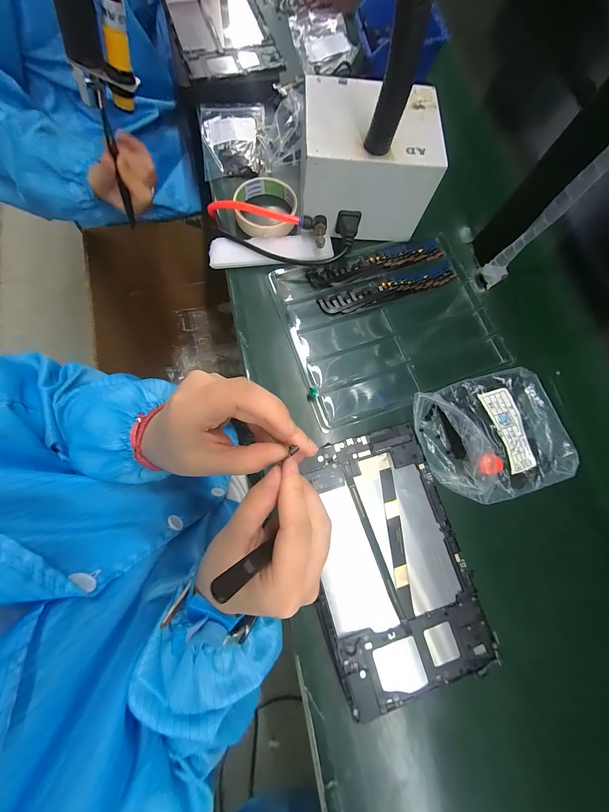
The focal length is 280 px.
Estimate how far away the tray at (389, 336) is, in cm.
36.4
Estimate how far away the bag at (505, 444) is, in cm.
32.7
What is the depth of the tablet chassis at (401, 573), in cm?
28.0
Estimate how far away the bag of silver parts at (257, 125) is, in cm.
41.6
